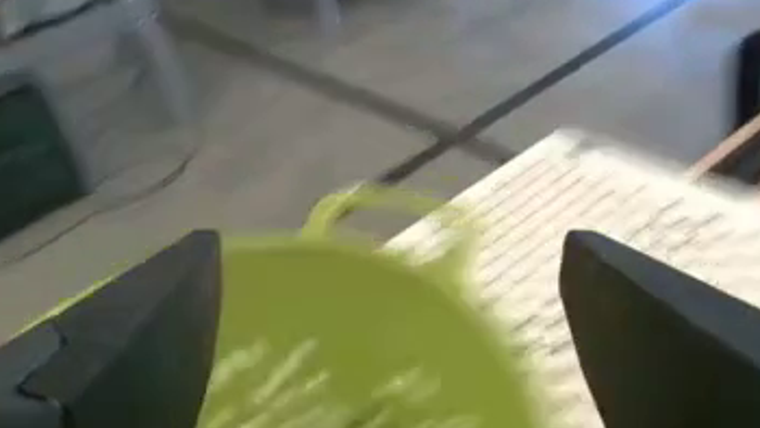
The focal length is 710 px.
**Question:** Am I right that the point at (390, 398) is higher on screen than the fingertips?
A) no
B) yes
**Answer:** A)

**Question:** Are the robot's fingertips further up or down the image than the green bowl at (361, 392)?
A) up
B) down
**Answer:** A)

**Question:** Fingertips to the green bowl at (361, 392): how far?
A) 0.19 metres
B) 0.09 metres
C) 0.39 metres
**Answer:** B)

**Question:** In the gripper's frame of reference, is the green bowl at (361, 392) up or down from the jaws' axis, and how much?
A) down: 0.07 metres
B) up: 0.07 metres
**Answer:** A)

